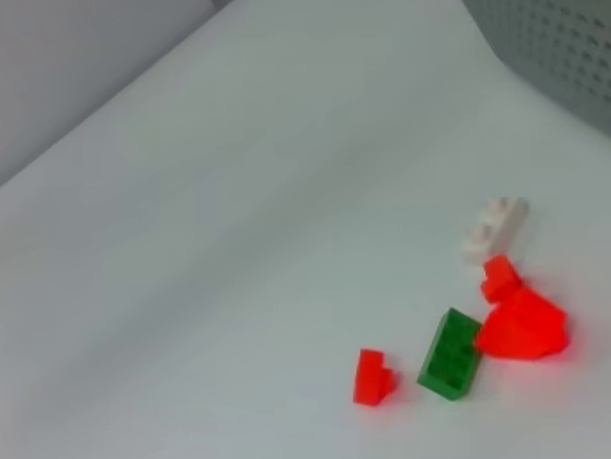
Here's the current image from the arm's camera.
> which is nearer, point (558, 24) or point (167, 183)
point (558, 24)
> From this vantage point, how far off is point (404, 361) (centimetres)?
42.9 centimetres
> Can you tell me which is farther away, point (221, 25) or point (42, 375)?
point (221, 25)
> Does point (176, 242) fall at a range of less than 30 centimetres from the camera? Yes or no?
no
